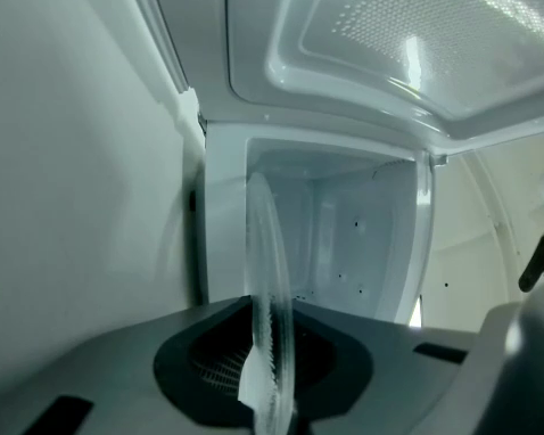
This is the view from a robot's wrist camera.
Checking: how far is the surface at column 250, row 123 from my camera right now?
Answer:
10.7cm
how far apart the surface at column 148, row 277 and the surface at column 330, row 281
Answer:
35.4cm
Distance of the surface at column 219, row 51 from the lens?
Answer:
4.6cm
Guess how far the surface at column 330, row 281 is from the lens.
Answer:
35.3cm
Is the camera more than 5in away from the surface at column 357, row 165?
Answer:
yes
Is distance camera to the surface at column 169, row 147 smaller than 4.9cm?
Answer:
no
